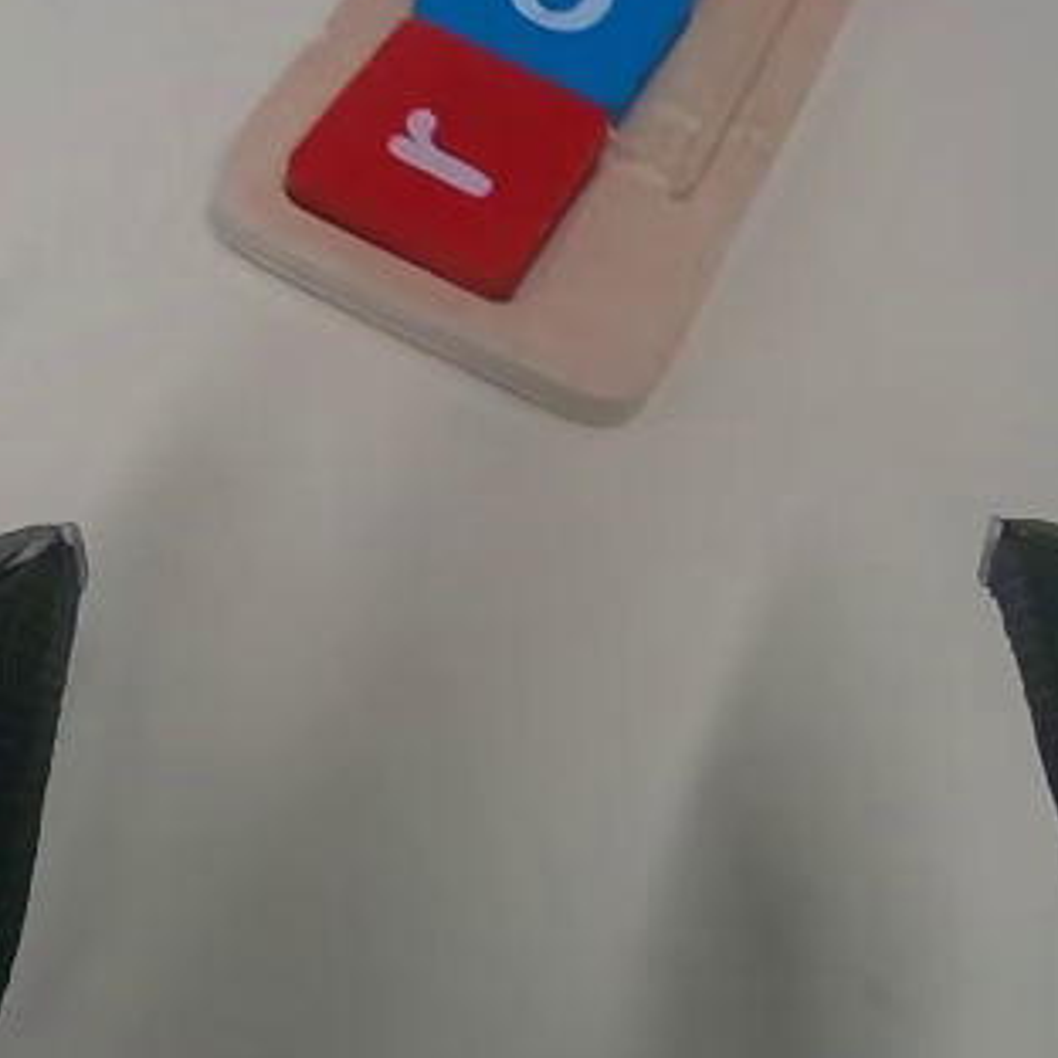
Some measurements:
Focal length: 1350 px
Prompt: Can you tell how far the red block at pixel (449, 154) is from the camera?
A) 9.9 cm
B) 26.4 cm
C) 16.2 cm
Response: C) 16.2 cm

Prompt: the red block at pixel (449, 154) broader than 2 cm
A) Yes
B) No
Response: A) Yes

